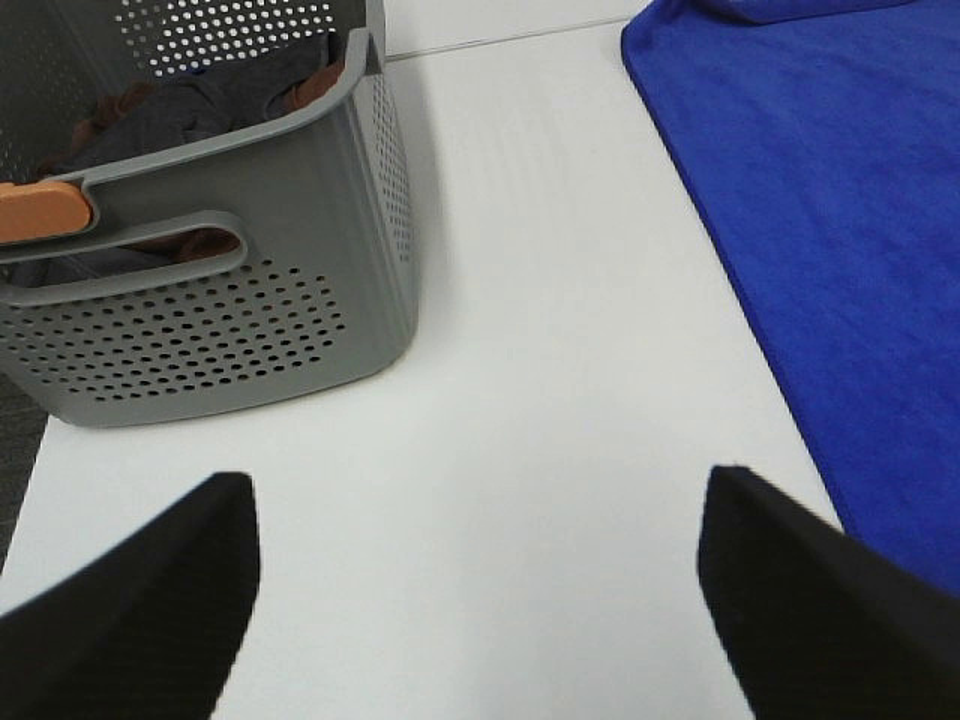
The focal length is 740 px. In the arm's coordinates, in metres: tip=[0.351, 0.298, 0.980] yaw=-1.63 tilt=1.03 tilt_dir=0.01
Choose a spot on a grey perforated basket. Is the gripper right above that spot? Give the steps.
Grey perforated basket: at (227, 287)
Spot straight below the gripper: below the picture
Error right in the picture ≈ -0.138 m
Error up in the picture ≈ 0.191 m
Picture right, in the arm's axes = (cos(yaw), sin(yaw)) = (cos(-1.63), sin(-1.63)) = (-0.059, -0.998)
Picture up, in the arm's axes = (-sin(yaw), cos(yaw)) = (0.998, -0.059)
Move = error right × picture right + error up × picture up = -0.138 × (-0.059, -0.998) + 0.191 × (0.998, -0.059) = (0.199, 0.126) m
Target = tip + move = (0.351, 0.298) + (0.199, 0.126) = (0.550, 0.424) m
Length of the move = √(0.199² + 0.126²) = 0.236 m
Lined up (within 0.02 m)? 0.236 ≥ 0.02, so no
